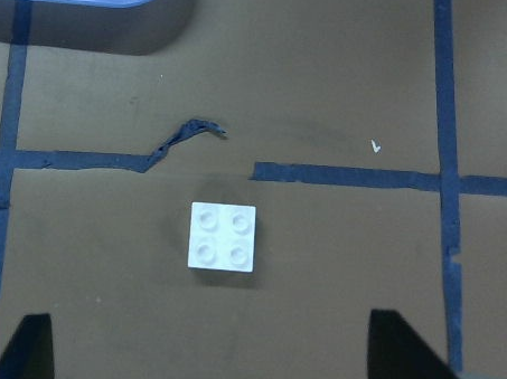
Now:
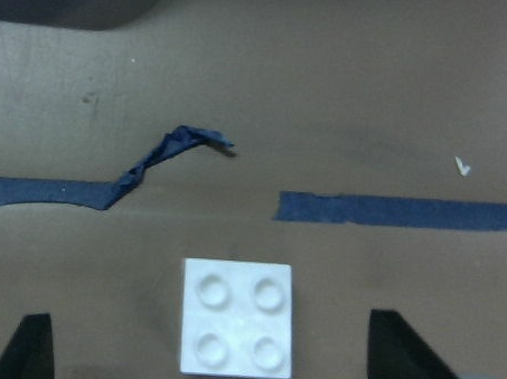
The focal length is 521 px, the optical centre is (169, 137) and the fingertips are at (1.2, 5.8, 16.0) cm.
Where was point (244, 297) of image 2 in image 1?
[226, 225]
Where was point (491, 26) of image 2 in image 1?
[406, 48]
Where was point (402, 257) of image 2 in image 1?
[330, 203]
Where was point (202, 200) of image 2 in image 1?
[204, 167]
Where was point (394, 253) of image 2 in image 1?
[326, 201]
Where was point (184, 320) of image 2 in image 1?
[190, 237]
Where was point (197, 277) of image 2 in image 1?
[198, 213]
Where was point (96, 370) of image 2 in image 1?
[138, 268]
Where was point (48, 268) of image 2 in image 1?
[109, 208]
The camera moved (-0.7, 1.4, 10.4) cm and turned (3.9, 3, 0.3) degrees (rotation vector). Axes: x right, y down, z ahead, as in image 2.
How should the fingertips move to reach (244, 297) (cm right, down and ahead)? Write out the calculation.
Match in image 1: (226, 225)
Lens distortion: small
With the camera's turn undone = (226, 225) rotated by (-3.9, -3, -0.3) degrees = (200, 261)
Parallax in x = 200 − 244 = -44 px
Pixels from centre = 200 − 169 = 31 px
Depth = (focal length × move right − pixels from centre × move ahead) ÷ parallax = (521 × (-0.7) − 31 × 10.4) ÷ (-44) = (-364.7 − 322.4) ÷ (-44) = -687.1 ÷ (-44) = 15.6 cm
Right of the camera = (x − centre x) × depth ÷ focal length = (244 − 169) × 15.6 ÷ 521 = 2.2 cm
Down from the camera = (y − centre y) × depth ÷ focal length = (297 − 137) × 15.6 ÷ 521 = 4.8 cm
From the fingertips = (right, down, depth) − fingertips = (2.2, 4.8, 15.6) − (1.2, 5.8, 16.0) = (1.0, -1.0, -0.4) cm
Between the fingers? yes
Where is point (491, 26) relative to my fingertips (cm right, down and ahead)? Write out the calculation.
Match in image 1: (406, 48)
Lens distortion: small
With the camera's turn undone = (406, 48) rotated by (-3.9, -3, -0.3) degrees = (371, 85)
Parallax in x = 371 − 491 = -120 px
Pixels from centre = 371 − 169 = 202 px
Depth = (focal length × move right − pixels from centre × move ahead) ÷ parallax = (521 × (-0.7) − 202 × 10.4) ÷ (-120) = (-364.7 − 2100.8) ÷ (-120) = -2465.5 ÷ (-120) = 20.5 cm
Right of the camera = (x − centre x) × depth ÷ focal length = (491 − 169) × 20.5 ÷ 521 = 12.7 cm
Down from the camera = (y − centre y) × depth ÷ focal length = (26 − 137) × 20.5 ÷ 521 = -4.4 cm
From the fingertips = (right, down, depth) − fingertips = (12.7, -4.4, 20.5) − (1.2, 5.8, 16.0) = (11.5, -10.2, 4.5) cm
Between the fingers? no
